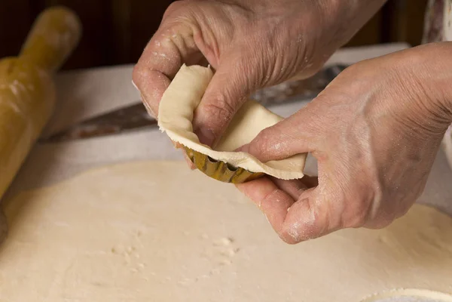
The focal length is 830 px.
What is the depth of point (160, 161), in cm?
63.0
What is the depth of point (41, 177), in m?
0.617
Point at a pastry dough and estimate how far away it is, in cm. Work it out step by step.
Pixel: (233, 134)
Endpoints: (166, 92), (303, 175)
Apparent size = √((303 - 166)² + (175 - 92)²) = 160 px
Physical size ≈ 9.2 cm
Distance = focal length · physical size / apparent size = 830 · 9.2 / 160 = 47.7 cm
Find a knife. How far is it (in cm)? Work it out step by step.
Pixel: (146, 121)
Endpoints: (42, 139), (345, 66)
Apparent size = √((345 - 42)² + (139 - 66)²) = 312 px
Physical size ≈ 25.8 cm
Distance = focal length · physical size / apparent size = 830 · 25.8 / 312 = 68.6 cm
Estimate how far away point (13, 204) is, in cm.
57.6
